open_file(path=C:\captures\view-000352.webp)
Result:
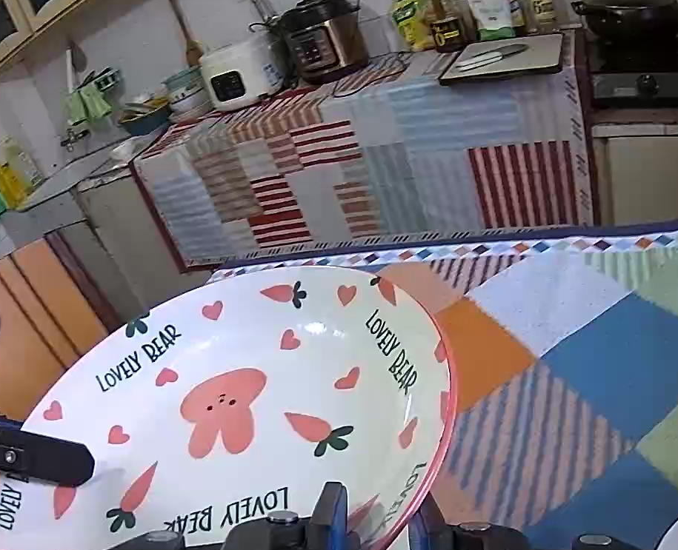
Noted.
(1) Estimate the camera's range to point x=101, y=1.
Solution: ~1.771 meters
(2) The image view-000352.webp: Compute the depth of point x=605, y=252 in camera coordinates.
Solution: ~0.523 meters
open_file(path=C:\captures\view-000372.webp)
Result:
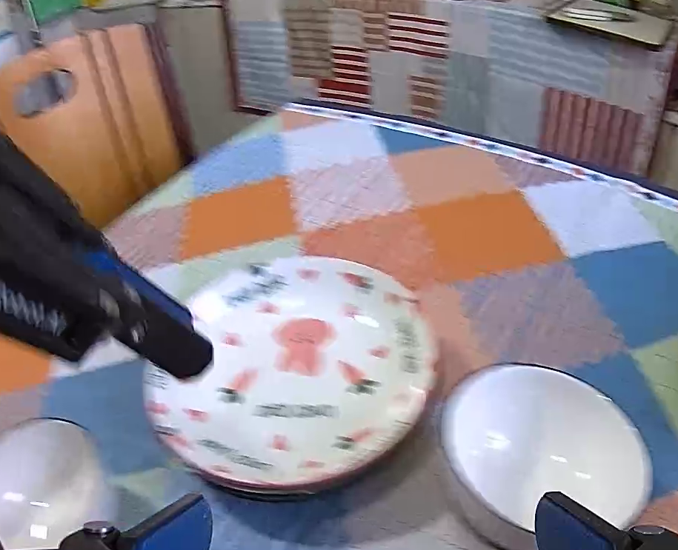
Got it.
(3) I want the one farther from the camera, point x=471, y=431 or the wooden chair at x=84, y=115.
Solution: the wooden chair at x=84, y=115
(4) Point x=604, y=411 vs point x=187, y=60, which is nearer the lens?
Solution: point x=604, y=411
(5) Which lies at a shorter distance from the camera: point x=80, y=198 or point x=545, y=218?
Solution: point x=545, y=218
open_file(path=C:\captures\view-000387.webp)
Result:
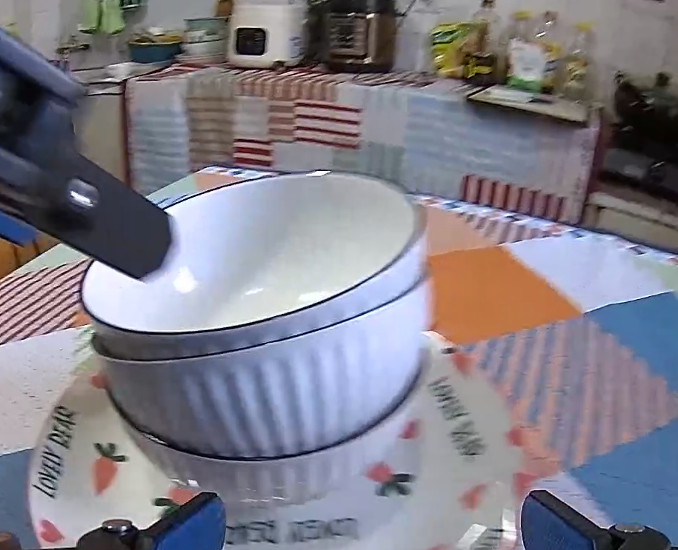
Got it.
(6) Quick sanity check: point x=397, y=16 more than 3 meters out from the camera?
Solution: no
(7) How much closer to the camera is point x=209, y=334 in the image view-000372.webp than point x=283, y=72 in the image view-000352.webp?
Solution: 1.247 meters
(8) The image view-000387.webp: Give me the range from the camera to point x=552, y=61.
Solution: ~1.423 meters
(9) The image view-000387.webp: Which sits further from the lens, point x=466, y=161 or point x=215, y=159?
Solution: point x=215, y=159
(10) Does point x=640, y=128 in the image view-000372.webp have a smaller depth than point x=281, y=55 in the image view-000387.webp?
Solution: yes
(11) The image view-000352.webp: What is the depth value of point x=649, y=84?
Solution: ~1.067 meters
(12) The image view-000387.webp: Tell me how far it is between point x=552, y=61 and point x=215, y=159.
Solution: ~1.004 meters
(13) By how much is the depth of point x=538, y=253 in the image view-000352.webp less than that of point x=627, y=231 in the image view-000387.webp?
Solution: 0.613 meters
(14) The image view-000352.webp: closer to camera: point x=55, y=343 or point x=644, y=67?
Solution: point x=55, y=343
